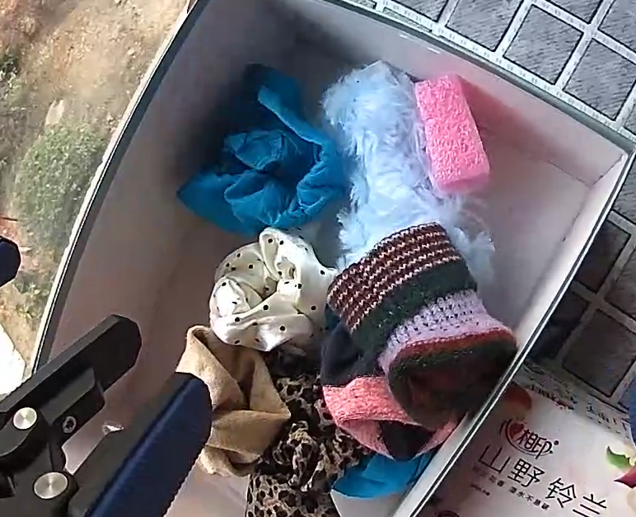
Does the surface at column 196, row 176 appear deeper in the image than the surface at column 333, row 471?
Yes.
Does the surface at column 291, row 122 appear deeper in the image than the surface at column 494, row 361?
Yes.
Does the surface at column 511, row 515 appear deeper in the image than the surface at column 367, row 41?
No.
